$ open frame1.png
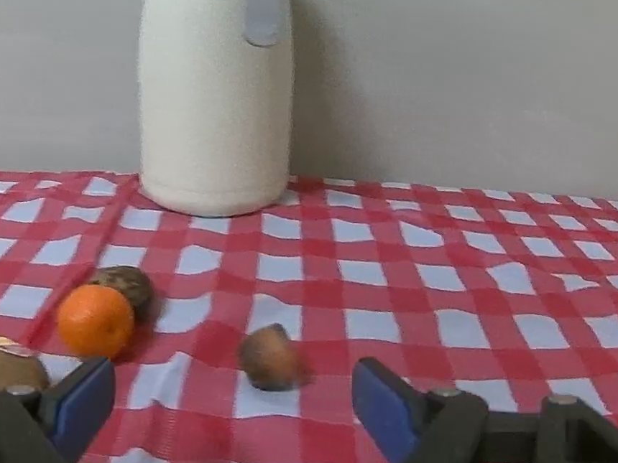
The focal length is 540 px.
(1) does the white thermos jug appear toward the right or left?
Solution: Left.
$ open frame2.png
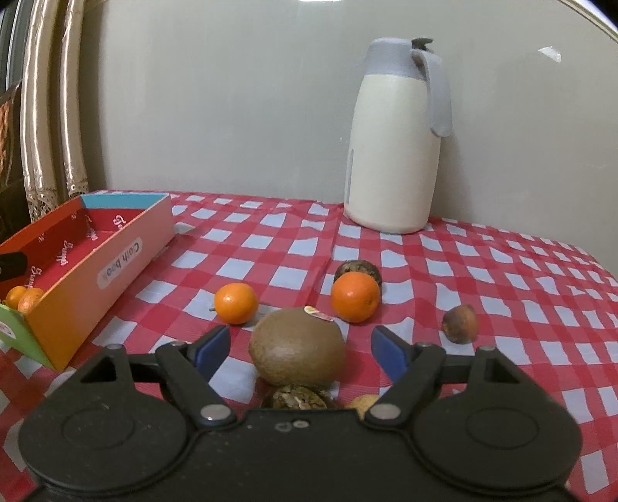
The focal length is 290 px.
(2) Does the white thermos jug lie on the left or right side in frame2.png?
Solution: Right.
